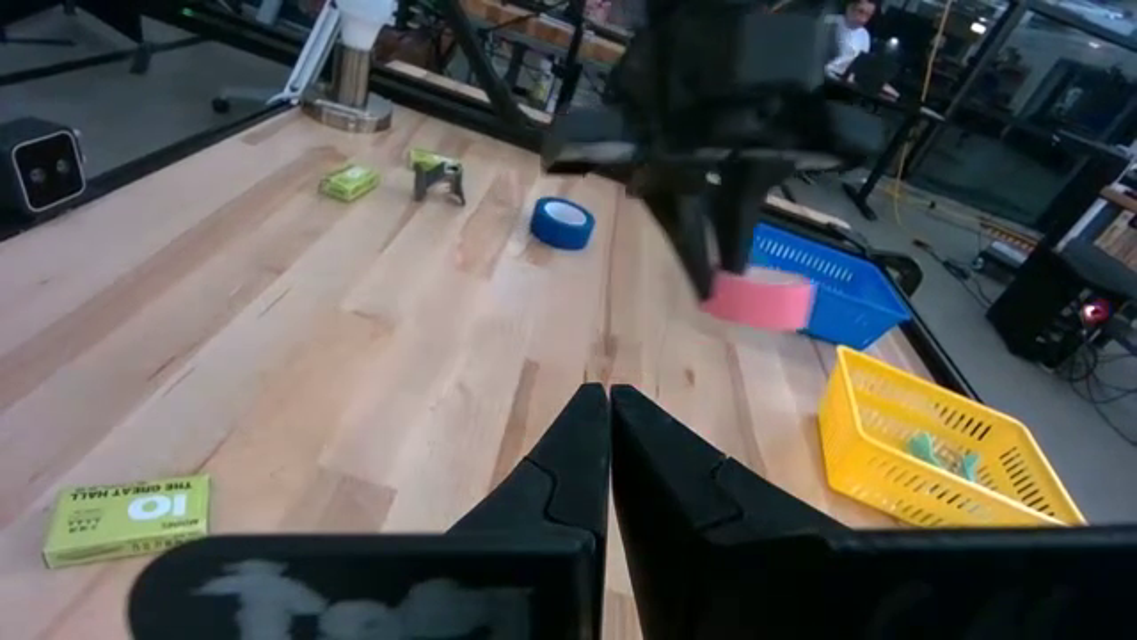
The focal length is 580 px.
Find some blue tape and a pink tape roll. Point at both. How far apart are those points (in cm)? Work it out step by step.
Blue tape: pixel (562, 223), depth ≈ 54.5 cm
Pink tape roll: pixel (764, 299), depth ≈ 30.3 cm
Difference across the image ≈ 13.3 cm
Depth difference = 54.5 - 30.3 = 24.2 cm
Straight-line distance = √(difference across the image² + depth difference²) = √(13.3² + 24.2²) = 27.6 cm
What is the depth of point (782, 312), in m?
0.303
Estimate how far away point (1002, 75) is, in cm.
379.5
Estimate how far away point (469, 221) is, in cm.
54.1
